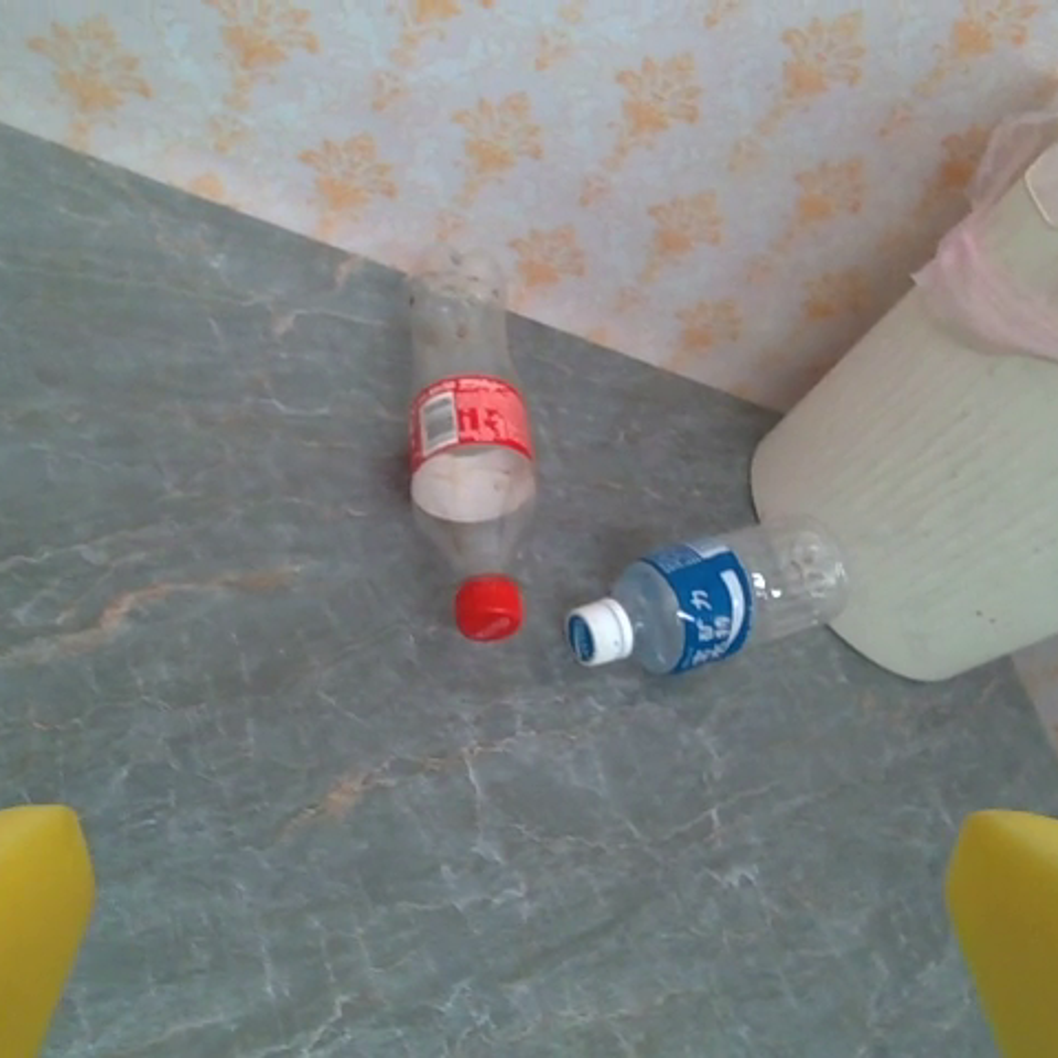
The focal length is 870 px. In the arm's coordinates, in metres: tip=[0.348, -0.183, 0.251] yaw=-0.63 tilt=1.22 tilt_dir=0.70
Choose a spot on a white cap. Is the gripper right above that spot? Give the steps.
White cap: at (598, 627)
Where the gripper would land: below the picture
Offset right in the picture ≈ 0.171 m
Offset up in the picture ≈ 0.204 m
Picture right, in the arm's axes = (cos(yaw), sin(yaw)) = (cos(-0.63), sin(-0.63)) = (0.808, -0.589)
Picture up, in the arm's axes = (-sin(yaw), cos(yaw)) = (0.589, 0.808)
Move = offset right × picture right + offset up × picture up = 0.171 × (0.808, -0.589) + 0.204 × (0.589, 0.808) = (0.258, 0.064) m
Goal = tip + move = (0.348, -0.183) + (0.258, 0.064) = (0.606, -0.119) m
Distance to move = √(0.258² + 0.064²) = 0.266 m
Lined up (within 0.02 m)? 0.266 ≥ 0.02, so no
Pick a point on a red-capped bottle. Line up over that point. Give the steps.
Red-capped bottle: at (470, 435)
Where the gripper would land: below the picture
Offset right in the picture ≈ 0.082 m
Offset up in the picture ≈ 0.266 m
Picture right, in the arm's axes = (cos(yaw), sin(yaw)) = (cos(-0.63), sin(-0.63)) = (0.808, -0.589)
Picture up, in the arm's axes = (-sin(yaw), cos(yaw)) = (0.589, 0.808)
Move = offset right × picture right + offset up × picture up = 0.082 × (0.808, -0.589) + 0.266 × (0.589, 0.808) = (0.223, 0.167) m
Goal = tip + move = (0.348, -0.183) + (0.223, 0.167) = (0.571, -0.016) m
Distance to move = √(0.223² + 0.167²) = 0.279 m
Lined up to begin with (within 0.02 m)? 0.279 ≥ 0.02, so no
